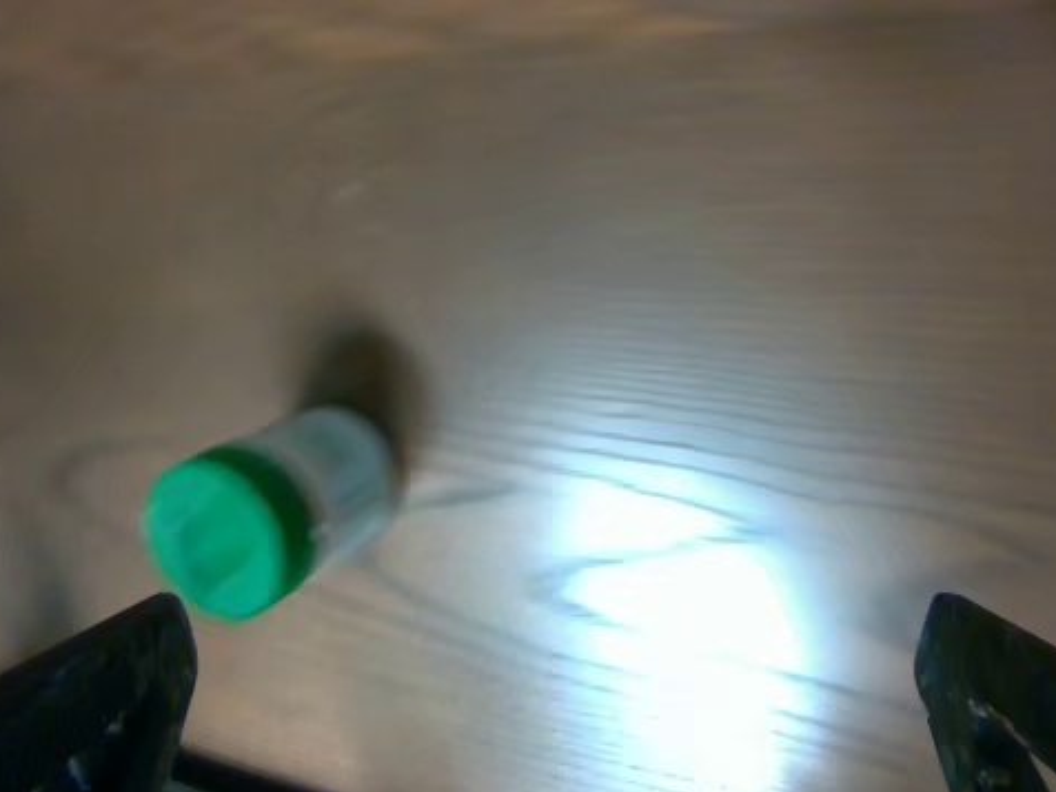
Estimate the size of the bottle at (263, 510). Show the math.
True size: about 10.2 cm
Opposite edges: (162, 574), (382, 436)
Size in the image = sqrt((382 - 162)^2 + (574 - 436)^2) = 260 px
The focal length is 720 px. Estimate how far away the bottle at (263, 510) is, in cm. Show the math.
Depth = focal length * true size / size in the image = 720 * 10.2 / 260 = 28.2 cm
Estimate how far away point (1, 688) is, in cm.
7.1
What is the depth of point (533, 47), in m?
0.269
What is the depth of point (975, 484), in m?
0.252
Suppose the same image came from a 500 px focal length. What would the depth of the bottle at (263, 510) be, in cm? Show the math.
Depth = focal length * true size / size in the image = 500 * 10.2 / 260 = 19.6 cm
